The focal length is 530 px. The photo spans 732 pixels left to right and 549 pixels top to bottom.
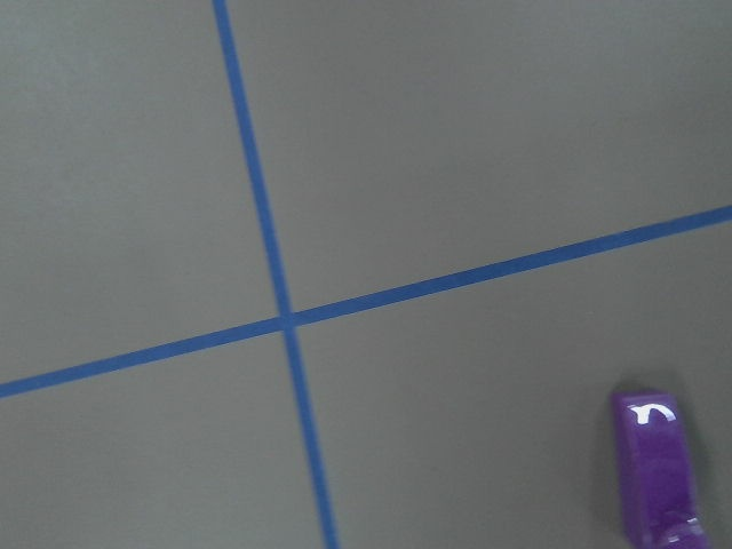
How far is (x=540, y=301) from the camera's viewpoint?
366mm

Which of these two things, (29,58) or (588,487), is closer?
(588,487)

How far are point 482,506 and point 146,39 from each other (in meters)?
0.415

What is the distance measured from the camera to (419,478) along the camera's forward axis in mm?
366

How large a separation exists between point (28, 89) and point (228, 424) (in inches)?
11.68

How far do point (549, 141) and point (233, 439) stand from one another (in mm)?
305

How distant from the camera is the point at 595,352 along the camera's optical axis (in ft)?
1.186

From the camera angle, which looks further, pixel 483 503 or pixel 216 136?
pixel 216 136

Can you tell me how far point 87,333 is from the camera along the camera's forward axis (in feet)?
1.279

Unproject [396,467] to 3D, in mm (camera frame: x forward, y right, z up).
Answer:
(368, 21, -131)

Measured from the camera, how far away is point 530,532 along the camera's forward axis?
0.359 m

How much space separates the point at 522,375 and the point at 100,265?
0.313 metres

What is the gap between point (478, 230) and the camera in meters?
0.371

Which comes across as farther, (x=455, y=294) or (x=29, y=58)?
(x=29, y=58)

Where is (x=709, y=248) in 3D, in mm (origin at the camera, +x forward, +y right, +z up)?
(358, 232, 20)

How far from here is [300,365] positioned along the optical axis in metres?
0.376

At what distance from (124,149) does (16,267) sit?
0.393ft

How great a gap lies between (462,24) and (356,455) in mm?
314

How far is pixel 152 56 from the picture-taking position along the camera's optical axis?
397 mm

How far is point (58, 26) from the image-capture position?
40.5 centimetres

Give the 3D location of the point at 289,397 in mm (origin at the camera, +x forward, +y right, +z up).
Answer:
(376, -54, -85)
